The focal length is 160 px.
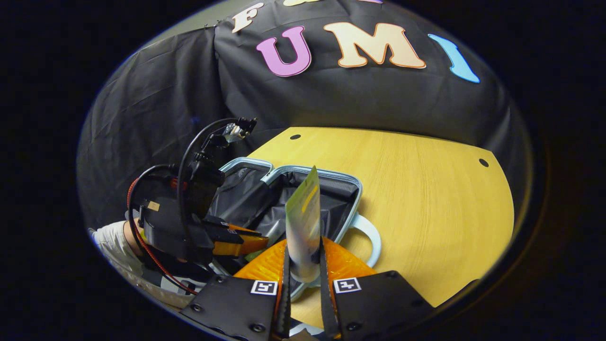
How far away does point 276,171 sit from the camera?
43.3 cm

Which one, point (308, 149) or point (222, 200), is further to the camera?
point (308, 149)

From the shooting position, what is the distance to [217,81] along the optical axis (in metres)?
0.632

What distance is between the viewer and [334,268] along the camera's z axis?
0.086 m

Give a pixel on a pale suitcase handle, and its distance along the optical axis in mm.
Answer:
(371, 234), 226 mm

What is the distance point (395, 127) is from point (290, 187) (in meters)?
0.528

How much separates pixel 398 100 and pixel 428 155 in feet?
0.888

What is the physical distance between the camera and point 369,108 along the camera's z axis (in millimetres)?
538

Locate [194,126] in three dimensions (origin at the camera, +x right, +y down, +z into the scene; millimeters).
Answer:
(-617, -310, 658)

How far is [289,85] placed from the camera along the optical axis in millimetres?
589

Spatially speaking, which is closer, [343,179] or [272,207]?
[343,179]

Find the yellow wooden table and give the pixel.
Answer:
(426, 198)

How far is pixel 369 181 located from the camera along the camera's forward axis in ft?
1.290

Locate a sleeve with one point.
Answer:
(111, 246)

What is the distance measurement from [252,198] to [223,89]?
80.8 centimetres

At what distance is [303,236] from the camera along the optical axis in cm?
9.9

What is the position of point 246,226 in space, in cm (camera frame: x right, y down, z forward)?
(-13.9, 14.3, 33.5)

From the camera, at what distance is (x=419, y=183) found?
332mm

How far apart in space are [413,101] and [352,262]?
656 mm

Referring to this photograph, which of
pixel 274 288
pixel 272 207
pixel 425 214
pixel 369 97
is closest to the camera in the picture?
pixel 274 288
